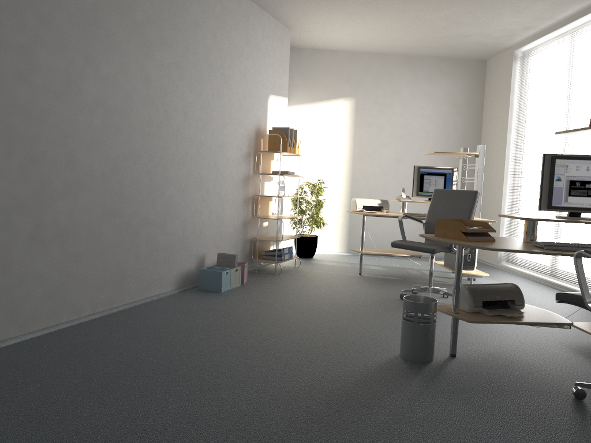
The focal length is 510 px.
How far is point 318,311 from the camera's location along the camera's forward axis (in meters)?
4.20

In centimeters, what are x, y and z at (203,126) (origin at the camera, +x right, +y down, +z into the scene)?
(-88, -90, 488)

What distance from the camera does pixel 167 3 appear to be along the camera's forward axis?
4.24m

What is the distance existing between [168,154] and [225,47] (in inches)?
57.0

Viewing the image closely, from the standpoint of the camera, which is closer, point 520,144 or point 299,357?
point 299,357

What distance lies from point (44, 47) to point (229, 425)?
2532 millimetres

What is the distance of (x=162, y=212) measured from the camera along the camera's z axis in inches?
173

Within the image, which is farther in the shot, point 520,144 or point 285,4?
point 520,144

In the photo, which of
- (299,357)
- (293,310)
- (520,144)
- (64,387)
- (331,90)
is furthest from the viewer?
(331,90)

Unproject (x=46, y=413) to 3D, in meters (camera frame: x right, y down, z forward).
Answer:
(-1.08, 0.83, 2.22)

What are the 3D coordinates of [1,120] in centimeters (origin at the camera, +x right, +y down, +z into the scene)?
(-169, -58, 294)

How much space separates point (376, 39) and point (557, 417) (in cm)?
554

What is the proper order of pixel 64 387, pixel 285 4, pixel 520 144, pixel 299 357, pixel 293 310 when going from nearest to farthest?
1. pixel 64 387
2. pixel 299 357
3. pixel 293 310
4. pixel 285 4
5. pixel 520 144

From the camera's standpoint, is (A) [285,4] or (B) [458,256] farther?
(A) [285,4]

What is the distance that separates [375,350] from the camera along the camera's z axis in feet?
10.7

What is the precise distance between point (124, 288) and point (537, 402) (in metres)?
2.96

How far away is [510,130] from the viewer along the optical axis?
22.8 ft

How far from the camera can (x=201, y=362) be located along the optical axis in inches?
115

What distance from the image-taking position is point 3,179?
9.76ft

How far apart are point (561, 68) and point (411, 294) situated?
134 inches

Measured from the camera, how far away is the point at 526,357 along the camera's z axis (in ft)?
10.7

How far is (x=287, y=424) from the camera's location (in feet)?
7.26

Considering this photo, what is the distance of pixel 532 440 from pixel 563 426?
0.83 ft
